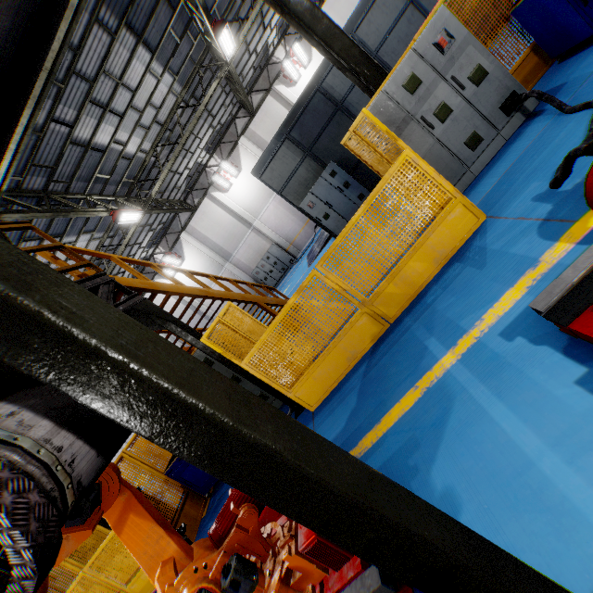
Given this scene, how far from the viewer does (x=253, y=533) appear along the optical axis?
239 centimetres

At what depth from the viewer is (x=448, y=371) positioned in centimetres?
304

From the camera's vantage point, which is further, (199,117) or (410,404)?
(199,117)

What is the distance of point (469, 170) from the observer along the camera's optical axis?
5145 millimetres

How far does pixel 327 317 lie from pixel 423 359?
158cm

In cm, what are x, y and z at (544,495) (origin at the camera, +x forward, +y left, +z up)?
(180, -150, -121)

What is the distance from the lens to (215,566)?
2260mm

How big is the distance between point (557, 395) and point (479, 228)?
273cm

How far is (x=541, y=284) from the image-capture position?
2.72 m

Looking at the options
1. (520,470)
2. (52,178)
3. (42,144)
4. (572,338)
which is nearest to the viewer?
(520,470)

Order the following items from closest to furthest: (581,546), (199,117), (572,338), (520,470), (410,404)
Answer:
(581,546) < (520,470) < (572,338) < (410,404) < (199,117)

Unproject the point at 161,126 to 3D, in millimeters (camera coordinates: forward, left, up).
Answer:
(13289, 6042, 7620)

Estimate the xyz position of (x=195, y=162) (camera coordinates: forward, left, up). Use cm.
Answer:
(1905, 646, 860)

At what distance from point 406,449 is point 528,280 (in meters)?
2.03

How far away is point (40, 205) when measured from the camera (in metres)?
9.84

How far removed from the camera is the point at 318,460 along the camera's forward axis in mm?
908

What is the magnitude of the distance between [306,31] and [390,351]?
644cm

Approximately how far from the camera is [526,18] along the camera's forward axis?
480cm

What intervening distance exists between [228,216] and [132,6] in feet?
44.8

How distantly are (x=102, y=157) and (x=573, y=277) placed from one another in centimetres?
1382

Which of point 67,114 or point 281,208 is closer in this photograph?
point 67,114

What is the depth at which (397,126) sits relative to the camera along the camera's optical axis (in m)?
4.93

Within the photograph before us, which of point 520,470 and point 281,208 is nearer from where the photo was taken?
point 520,470
